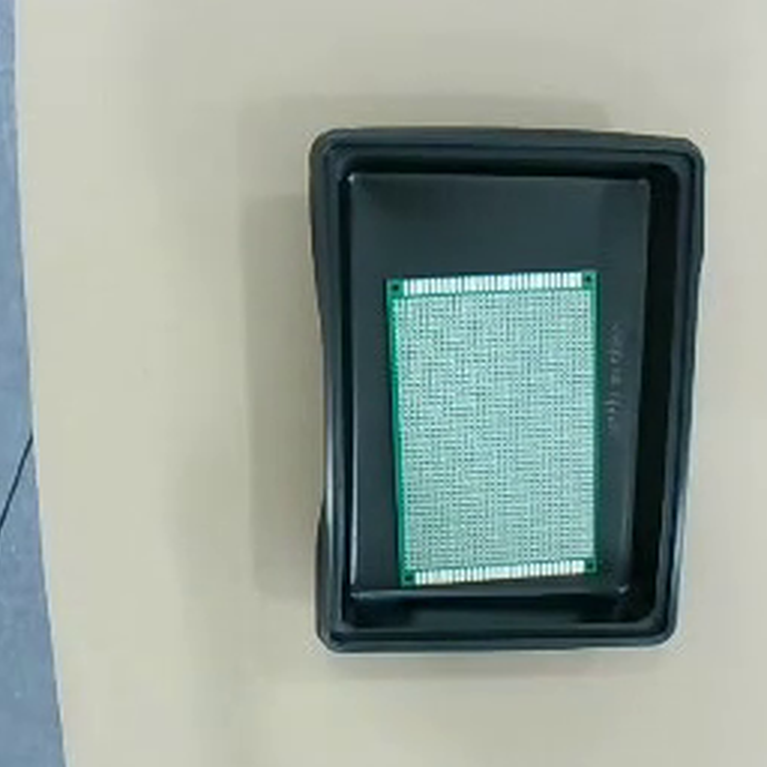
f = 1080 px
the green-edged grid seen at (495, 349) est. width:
8.0 cm.
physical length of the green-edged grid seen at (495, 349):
11.9 cm.
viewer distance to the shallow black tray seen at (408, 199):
38.1 cm.
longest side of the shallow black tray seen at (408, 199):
18.8 cm.
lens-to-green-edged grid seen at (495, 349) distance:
39.7 cm.
